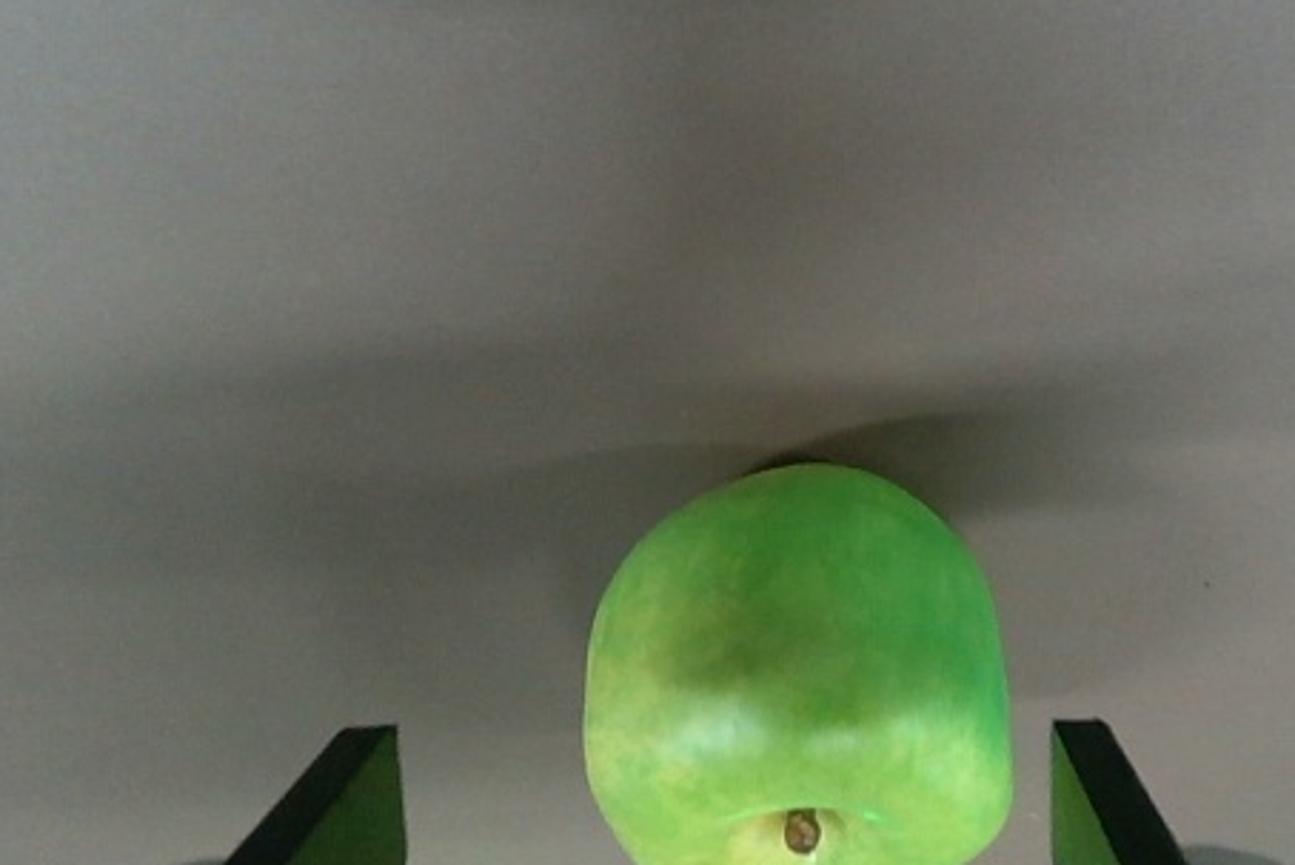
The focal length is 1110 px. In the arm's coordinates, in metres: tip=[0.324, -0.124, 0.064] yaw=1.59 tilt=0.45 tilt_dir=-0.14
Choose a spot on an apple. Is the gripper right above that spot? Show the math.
Apple: pixel (797, 686)
Spot straight below the gripper: (740, 644)
Error right in the picture ~ 0.010 m
Error up in the picture ~ -0.003 m
Picture right, in the arm's axes = (cos(yaw), sin(yaw)) = (cos(1.59), sin(1.59)) = (-0.019, 1.000)
Picture up, in the arm's axes = (-sin(yaw), cos(yaw)) = (-1.000, -0.019)
Move = error right * picture right + error up * picture up = 0.010 * (-0.019, 1.000) + (-0.003) * (-1.000, -0.019) = (0.003, 0.010) m
Goal = tip + move = (0.324, -0.124) + (0.003, 0.010) = (0.327, -0.114) m
Distance to move = sqrt(0.003**2 + 0.010**2) = 0.010 m
Lined up (within 0.02 m)? 0.010 < 0.02, so yes
